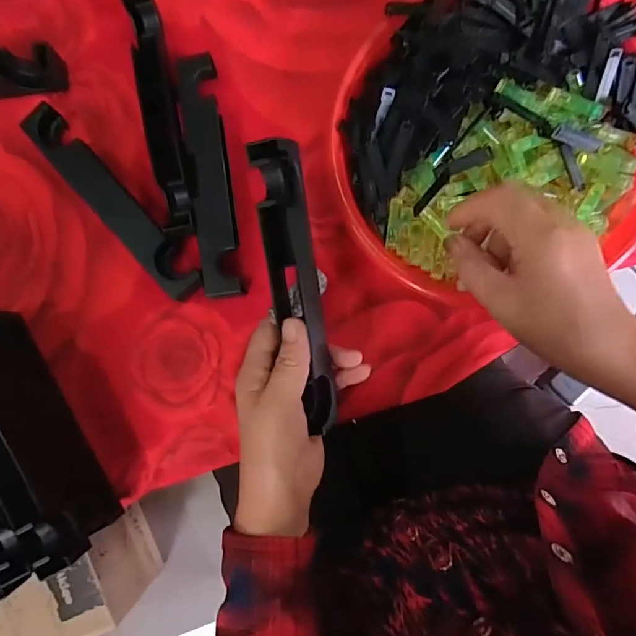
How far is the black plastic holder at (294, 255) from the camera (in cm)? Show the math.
Endpoints: (271, 139), (320, 435)
Physical size ≈ 20.3 cm
Size in pixels = sqrt((320 - 271)^2 + (435 - 139)^2) = 300 px
Focal length ≈ 450 px
Distance = focal length * physical size / size in pixels = 450 * 20.3 / 300 = 30.4 cm
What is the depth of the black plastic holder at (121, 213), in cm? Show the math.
Endpoints: (32, 111), (194, 293)
Physical size ≈ 20.5 cm
Size in pixels = sqrt((194 - 32)^2 + (293 - 111)^2) = 244 px
Distance = focal length * physical size / size in pixels = 450 * 20.5 / 244 = 37.8 cm
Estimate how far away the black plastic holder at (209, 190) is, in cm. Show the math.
Endpoints: (193, 55), (224, 296)
Physical size ≈ 19.8 cm
Size in pixels = sqrt((224 - 193)^2 + (296 - 55)^2) = 243 px
Distance = focal length * physical size / size in pixels = 450 * 19.8 / 243 = 36.7 cm
